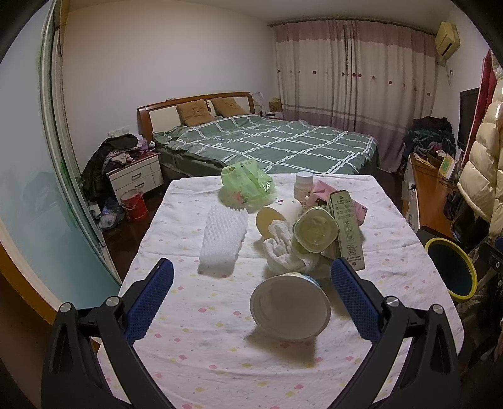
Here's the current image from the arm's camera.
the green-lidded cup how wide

5.1 cm

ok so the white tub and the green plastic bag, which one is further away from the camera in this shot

the green plastic bag

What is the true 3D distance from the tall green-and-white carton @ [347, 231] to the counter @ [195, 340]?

25.3 cm

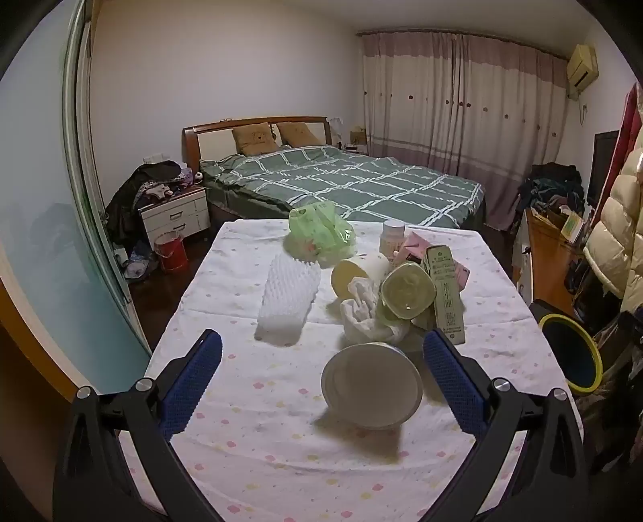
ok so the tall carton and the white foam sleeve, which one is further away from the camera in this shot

the white foam sleeve

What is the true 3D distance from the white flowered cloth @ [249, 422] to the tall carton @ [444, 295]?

25.0 cm

